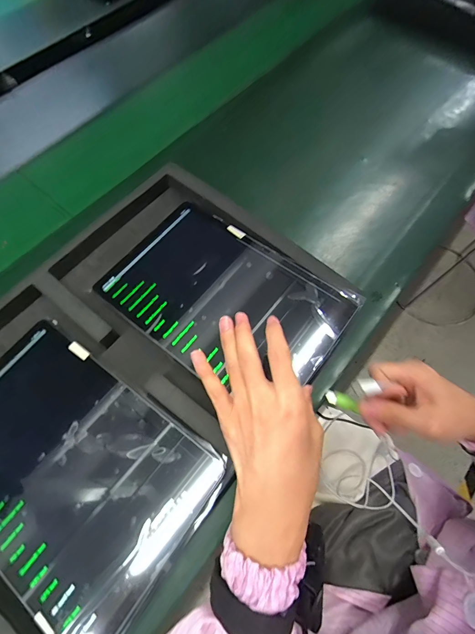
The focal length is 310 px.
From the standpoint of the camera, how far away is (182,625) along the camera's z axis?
218mm

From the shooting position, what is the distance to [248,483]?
0.740ft

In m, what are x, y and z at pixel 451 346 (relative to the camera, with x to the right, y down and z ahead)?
(0.861, 0.120, 1.256)

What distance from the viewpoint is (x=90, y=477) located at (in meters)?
0.273

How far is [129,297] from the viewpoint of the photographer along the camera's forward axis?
35.0 centimetres

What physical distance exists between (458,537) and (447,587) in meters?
0.136

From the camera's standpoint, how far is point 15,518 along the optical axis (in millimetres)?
264

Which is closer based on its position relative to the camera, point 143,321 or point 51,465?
point 51,465

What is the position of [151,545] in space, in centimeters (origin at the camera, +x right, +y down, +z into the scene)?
(-6.9, 18.3, 25.0)

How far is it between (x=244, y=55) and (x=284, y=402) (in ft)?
1.869

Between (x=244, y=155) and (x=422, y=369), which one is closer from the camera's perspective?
(x=422, y=369)

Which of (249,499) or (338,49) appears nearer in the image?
(249,499)

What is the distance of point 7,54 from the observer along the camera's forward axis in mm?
729

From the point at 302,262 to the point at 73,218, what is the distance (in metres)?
0.311

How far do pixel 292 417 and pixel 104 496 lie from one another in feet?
0.583

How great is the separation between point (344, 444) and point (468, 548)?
152 millimetres

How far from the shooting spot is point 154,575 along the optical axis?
242mm

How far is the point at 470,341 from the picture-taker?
4.085ft

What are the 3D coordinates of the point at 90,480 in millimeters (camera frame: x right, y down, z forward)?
(-128, 142, 272)

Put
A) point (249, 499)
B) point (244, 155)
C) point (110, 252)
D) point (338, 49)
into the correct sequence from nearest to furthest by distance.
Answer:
point (249, 499) → point (110, 252) → point (244, 155) → point (338, 49)

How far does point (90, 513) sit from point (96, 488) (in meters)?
0.019

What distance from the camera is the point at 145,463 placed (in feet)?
0.907

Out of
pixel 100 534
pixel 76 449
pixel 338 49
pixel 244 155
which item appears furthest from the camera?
pixel 338 49
